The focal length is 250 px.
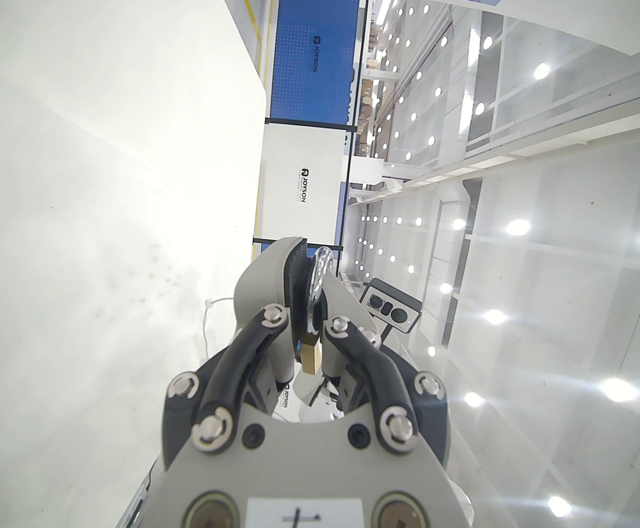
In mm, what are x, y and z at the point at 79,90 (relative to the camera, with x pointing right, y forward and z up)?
(-147, 135, 107)

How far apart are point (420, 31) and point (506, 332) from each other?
8771 mm

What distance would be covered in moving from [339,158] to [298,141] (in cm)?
51.1

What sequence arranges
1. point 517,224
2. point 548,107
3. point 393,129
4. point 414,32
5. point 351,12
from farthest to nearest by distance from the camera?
point 393,129 → point 414,32 → point 517,224 → point 548,107 → point 351,12

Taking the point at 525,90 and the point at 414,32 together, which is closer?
the point at 525,90

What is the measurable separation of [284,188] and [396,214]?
783.8cm

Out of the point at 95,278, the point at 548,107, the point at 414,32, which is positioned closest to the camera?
the point at 95,278

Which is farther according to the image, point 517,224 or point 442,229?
point 442,229

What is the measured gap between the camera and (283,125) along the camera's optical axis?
2.85 metres

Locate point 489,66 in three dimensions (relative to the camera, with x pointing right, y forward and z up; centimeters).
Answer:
(431.3, 599.5, 501.5)

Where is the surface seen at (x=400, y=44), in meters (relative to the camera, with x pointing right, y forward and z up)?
(2.625, 7.768, 7.124)

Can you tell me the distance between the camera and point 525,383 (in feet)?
18.33

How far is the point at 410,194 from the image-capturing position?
9.32 metres

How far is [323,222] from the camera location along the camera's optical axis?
3128 millimetres

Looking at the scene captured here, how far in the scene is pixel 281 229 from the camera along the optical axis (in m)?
3.18

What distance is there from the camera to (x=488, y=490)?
20.120ft

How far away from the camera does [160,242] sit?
25.0 cm

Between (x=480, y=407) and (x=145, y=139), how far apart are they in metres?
8.81

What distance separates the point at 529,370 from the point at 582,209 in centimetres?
362.6

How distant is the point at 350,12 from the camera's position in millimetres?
2560

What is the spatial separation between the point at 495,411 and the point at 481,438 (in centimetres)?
96.8

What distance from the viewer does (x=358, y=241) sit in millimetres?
9280
